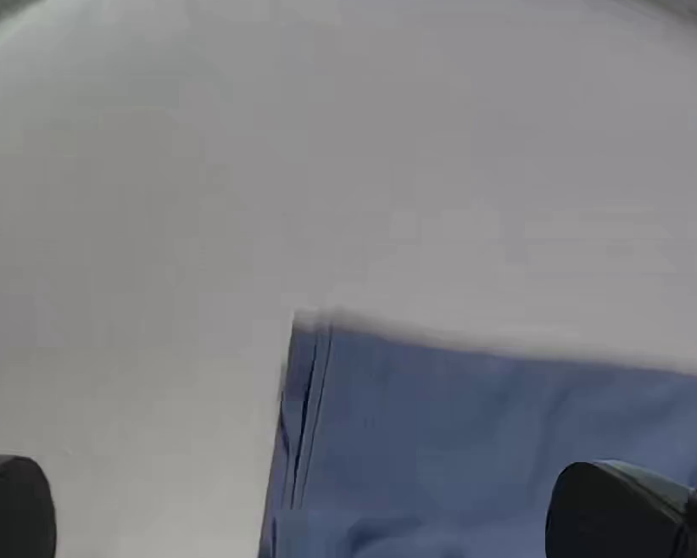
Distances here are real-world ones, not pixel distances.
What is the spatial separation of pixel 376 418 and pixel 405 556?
57mm

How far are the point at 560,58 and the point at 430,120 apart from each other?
10.08 inches

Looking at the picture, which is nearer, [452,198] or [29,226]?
[29,226]

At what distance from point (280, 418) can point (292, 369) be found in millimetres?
23

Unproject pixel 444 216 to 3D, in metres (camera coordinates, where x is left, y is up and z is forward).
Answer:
(-0.056, 0.035, 0.273)

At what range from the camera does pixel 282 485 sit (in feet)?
0.554

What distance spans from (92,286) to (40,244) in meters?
0.047

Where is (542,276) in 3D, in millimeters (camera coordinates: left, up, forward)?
(-107, 0, 254)

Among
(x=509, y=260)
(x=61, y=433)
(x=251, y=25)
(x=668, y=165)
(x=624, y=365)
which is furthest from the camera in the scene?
(x=251, y=25)

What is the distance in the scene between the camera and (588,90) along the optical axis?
1.395ft

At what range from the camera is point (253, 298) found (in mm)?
221

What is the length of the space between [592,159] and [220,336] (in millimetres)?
302

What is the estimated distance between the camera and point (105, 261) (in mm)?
221

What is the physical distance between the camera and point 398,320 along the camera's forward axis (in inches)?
8.80

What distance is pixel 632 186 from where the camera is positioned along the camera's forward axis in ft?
1.070

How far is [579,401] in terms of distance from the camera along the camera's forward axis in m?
0.203

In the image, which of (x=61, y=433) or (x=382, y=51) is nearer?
(x=61, y=433)

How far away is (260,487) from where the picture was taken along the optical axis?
16.7 cm

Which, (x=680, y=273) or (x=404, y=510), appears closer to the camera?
(x=404, y=510)

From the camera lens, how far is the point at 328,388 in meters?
0.196

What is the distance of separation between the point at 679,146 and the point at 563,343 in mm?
309

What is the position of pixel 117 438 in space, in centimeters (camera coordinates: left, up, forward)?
(8.9, -6.5, 16.9)

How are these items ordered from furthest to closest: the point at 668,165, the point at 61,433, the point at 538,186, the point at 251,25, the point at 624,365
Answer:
the point at 251,25 > the point at 668,165 > the point at 538,186 > the point at 624,365 > the point at 61,433
